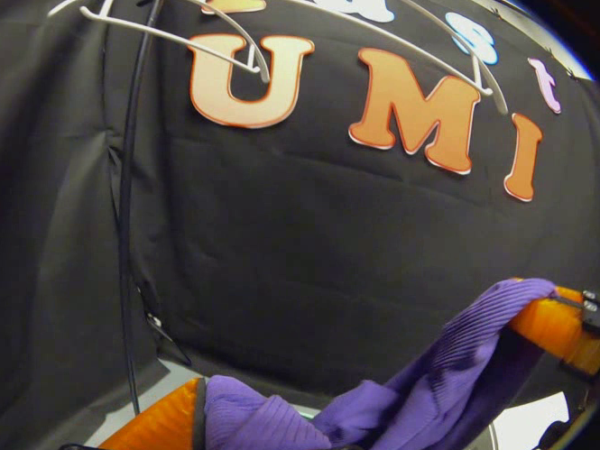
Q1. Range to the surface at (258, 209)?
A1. Approximately 67.7 centimeters

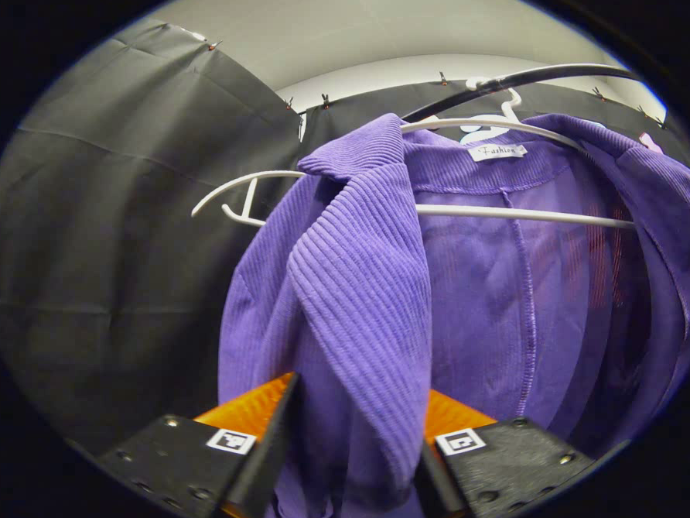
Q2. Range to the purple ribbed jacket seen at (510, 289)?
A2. Approximately 14.3 centimeters

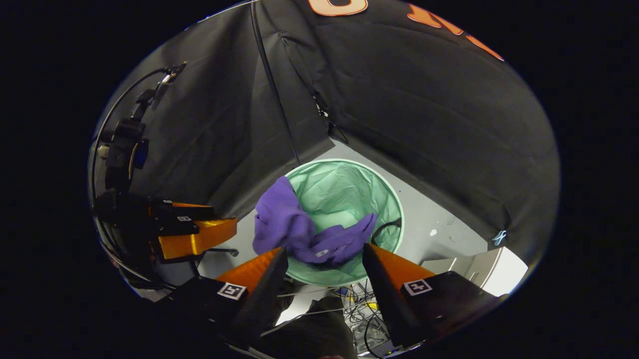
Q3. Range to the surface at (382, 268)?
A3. Approximately 10.3 centimeters

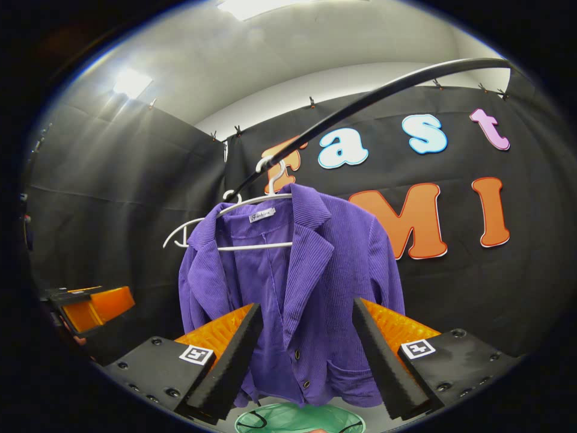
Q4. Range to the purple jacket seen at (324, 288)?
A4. Approximately 30.4 centimeters

